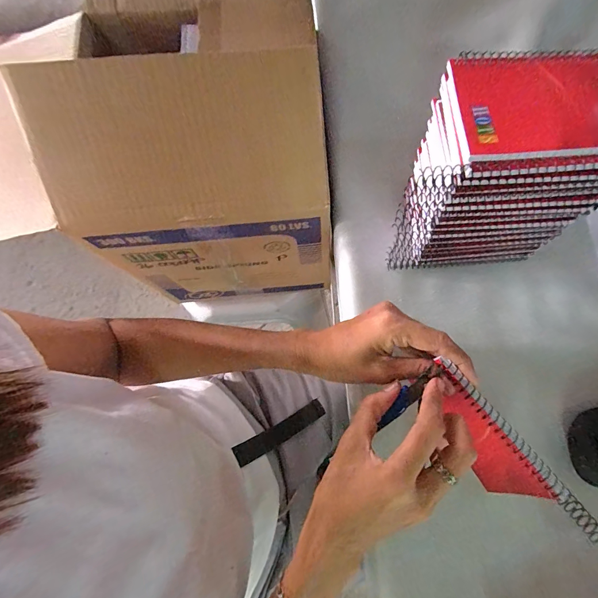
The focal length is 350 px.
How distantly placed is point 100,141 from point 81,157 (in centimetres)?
2.4

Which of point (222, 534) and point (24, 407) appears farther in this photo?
point (222, 534)

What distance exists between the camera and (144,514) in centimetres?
24.5

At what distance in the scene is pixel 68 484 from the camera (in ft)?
0.684

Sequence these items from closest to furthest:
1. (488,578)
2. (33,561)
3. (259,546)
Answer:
1. (33,561)
2. (488,578)
3. (259,546)

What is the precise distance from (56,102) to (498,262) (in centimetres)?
45.3

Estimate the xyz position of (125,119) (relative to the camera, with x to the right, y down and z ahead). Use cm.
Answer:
(-15.6, -16.4, 33.6)

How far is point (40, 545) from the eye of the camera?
184 mm

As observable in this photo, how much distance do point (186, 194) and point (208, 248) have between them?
8.3 centimetres

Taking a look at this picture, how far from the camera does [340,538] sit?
24.4 centimetres

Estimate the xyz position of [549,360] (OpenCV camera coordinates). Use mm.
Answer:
(263, 64, 337)

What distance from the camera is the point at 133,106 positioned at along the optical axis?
33.2 centimetres

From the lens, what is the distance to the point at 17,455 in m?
0.191

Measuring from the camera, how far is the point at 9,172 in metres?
0.815

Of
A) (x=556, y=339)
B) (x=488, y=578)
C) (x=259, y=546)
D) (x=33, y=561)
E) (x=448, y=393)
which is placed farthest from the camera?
(x=259, y=546)

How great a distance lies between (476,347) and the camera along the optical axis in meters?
0.344

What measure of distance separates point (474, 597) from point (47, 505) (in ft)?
1.076

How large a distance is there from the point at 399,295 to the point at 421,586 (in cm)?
26.4

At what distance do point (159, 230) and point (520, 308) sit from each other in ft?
1.302

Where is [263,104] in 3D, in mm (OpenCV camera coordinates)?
(-31, -182, 330)

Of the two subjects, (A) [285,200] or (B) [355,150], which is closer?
(A) [285,200]

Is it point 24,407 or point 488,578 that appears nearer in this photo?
point 24,407

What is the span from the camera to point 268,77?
0.318 metres
